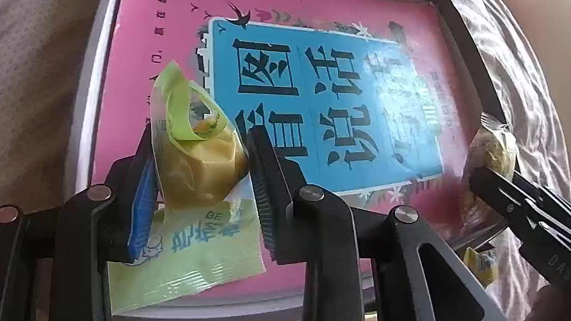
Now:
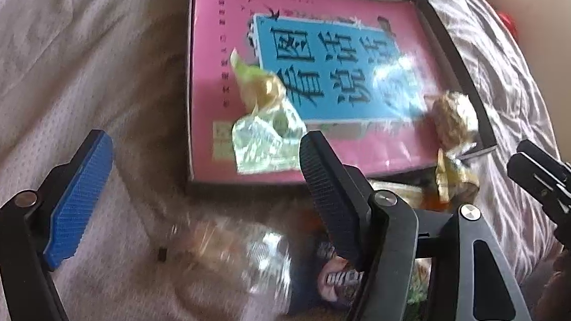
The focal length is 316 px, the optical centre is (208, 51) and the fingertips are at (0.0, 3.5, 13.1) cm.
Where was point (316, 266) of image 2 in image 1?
out of view
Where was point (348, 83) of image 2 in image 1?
[345, 130]
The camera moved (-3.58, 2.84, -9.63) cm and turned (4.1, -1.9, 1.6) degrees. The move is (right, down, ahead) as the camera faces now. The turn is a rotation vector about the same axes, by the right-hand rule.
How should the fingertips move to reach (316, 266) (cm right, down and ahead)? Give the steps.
Match in image 1: out of view, so can't triangulate
Depth ≈ 14.9 cm
Right of the camera ≈ 6.5 cm
Down from the camera ≈ 12.9 cm
From the fingertips = (right, down, depth) - fingertips = (6.5, 12.9, 14.9) - (0.0, 3.5, 13.1) = (6.5, 9.4, 1.8) cm
Between the fingers? no
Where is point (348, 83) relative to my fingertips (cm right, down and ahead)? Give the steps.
Match in image 1: (345, 130)
Lens distortion: large, but it has little effect on this depth
Corrected for the turn = (345, 130) rotated by (-4.1, 1.9, -1.6) degrees = (363, 152)
Parallax in y = 152 - 83 = 69 px
Pixels from centre = 152 - 51 = 101 px
Depth = (focal length · move down - pixels from centre · move ahead) / parallax = (316 · 2.84 - 101 · (-9.63)) / 69 = (897.44 - (-972.63)) / 69 = 1870.07 / 69 = 27.1 cm
Right of the camera ≈ 12.9 cm
Down from the camera ≈ 2.9 cm
From the fingertips = (right, down, depth) - fingertips = (12.9, 2.9, 27.1) - (0.0, 3.5, 13.1) = (12.9, -0.6, 14.0) cm
Between the fingers? no
